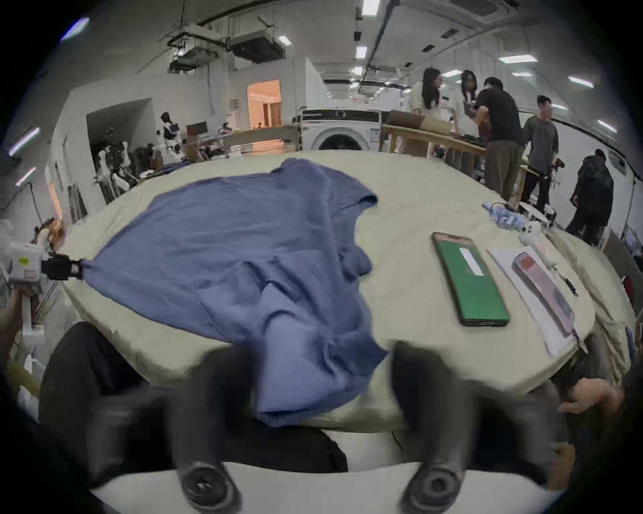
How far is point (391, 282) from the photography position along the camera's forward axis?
0.650 feet

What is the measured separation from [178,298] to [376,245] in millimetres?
260

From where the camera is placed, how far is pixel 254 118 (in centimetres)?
506.4

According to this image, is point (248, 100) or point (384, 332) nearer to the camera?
point (384, 332)

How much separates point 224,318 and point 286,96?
21.793 feet

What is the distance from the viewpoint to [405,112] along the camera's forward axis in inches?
45.55

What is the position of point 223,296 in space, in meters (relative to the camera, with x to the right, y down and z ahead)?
(-0.101, 0.041, 0.179)

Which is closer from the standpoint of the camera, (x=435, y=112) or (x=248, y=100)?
(x=435, y=112)

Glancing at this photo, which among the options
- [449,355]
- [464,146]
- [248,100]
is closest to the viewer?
[449,355]

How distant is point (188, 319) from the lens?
0.532 feet

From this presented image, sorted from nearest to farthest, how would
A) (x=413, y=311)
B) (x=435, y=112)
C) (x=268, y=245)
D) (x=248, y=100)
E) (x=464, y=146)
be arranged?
(x=413, y=311) → (x=268, y=245) → (x=464, y=146) → (x=435, y=112) → (x=248, y=100)

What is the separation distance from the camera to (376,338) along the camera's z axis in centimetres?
15.0

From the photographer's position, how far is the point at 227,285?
0.19 m

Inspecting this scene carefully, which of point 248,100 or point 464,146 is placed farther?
point 248,100

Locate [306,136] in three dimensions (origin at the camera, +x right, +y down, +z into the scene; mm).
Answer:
(-109, -908, 1247)

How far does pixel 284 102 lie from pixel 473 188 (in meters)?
6.31

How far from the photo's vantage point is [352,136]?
3.972ft

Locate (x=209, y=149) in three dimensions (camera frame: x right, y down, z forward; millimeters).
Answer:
(-2342, -2251, 3123)

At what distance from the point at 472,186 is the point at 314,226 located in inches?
26.63

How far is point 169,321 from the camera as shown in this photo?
0.16 metres

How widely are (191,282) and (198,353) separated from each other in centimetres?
9.7

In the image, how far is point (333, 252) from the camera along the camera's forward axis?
0.22 meters

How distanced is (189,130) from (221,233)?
18.747 feet
